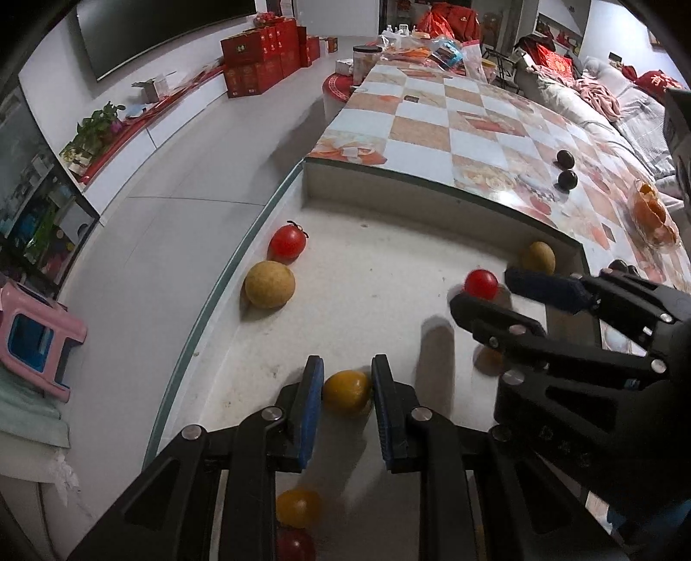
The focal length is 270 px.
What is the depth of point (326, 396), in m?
0.110
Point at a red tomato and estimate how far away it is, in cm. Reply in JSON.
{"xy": [480, 283], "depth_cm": 13.5}
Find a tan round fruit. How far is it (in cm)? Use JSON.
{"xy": [270, 281], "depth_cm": 12.9}
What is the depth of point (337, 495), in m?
0.100
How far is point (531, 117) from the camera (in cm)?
30.4
